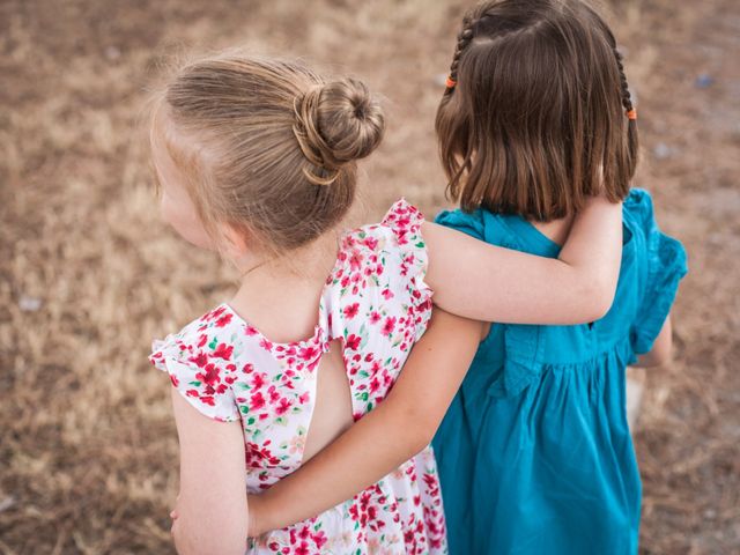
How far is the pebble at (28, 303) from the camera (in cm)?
331.8
